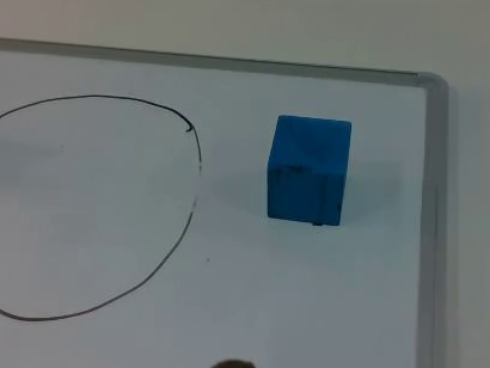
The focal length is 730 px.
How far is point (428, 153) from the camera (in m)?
0.534
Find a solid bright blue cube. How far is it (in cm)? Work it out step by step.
Location: (310, 147)
Edge pixels: (301, 221), (313, 119)
Apparent size = √((313 - 301)² + (221 - 119)²) = 103 px
True size ≈ 6.8 cm
Depth = focal length · true size / apparent size = 730 · 6.8 / 103 = 48.2 cm
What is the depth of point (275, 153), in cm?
46.1
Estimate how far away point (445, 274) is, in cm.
46.4
